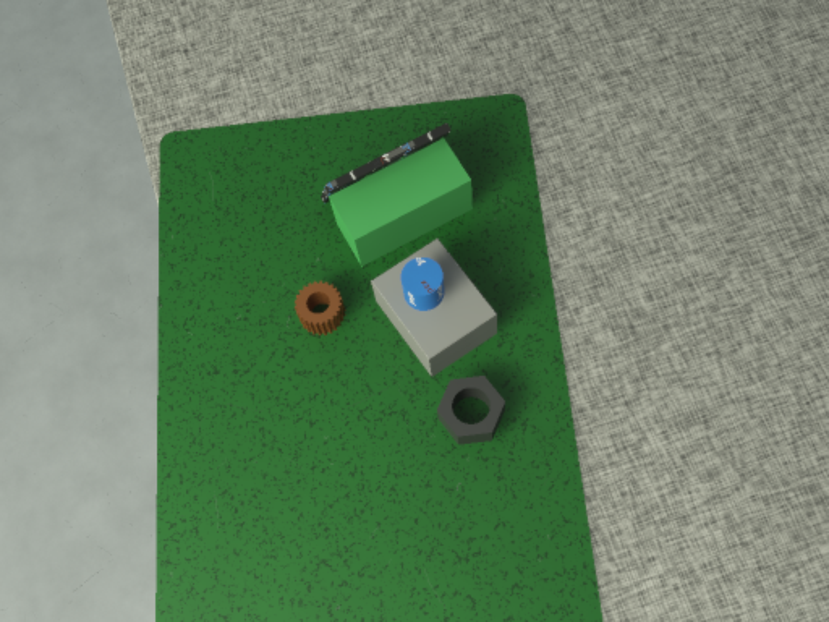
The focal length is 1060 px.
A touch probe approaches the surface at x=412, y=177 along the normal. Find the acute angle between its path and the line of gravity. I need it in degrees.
0°
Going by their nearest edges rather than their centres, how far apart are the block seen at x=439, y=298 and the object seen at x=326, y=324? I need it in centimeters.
2.2 cm
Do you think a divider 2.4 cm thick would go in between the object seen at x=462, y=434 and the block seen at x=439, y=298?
no
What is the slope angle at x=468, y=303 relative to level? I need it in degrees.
0°
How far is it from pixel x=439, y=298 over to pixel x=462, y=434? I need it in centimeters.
8.9 cm
